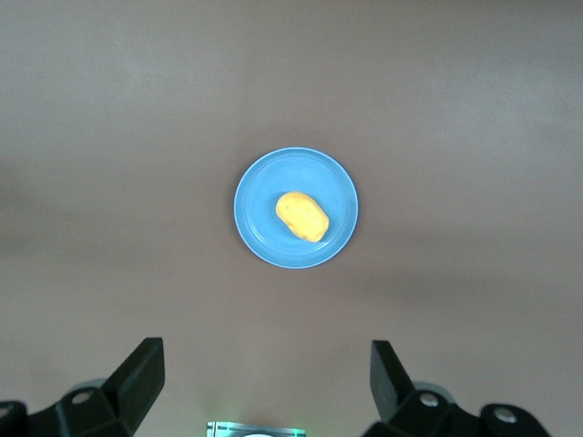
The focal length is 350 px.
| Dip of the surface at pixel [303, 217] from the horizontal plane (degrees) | 6 degrees |
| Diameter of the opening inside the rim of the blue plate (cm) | 18.4cm |
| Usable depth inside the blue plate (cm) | 1.5cm |
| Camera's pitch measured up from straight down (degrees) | 13 degrees |
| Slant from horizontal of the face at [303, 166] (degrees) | 7 degrees |
